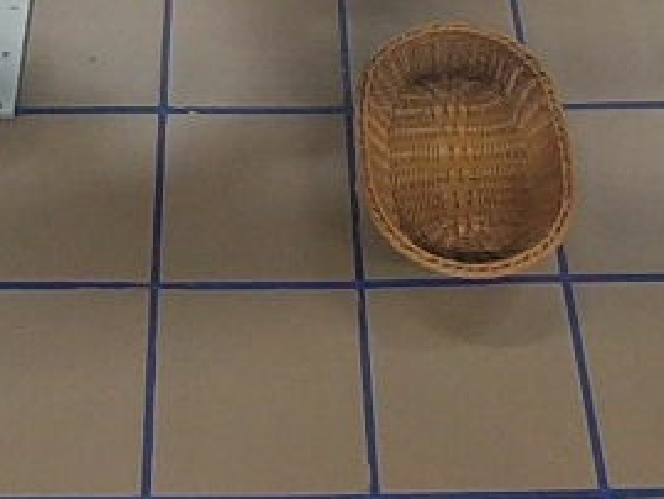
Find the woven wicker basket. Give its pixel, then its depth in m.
(467, 132), 1.139 m
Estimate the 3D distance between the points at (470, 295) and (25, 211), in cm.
54.0
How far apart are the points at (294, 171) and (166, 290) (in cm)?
21.9
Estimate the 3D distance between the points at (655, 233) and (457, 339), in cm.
28.0
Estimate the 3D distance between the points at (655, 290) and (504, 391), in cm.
22.2
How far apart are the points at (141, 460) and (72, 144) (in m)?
0.40
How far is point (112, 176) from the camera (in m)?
1.13
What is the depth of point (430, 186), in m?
1.11
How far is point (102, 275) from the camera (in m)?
1.07
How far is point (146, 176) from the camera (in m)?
1.13
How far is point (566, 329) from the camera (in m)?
1.03
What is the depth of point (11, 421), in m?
0.99
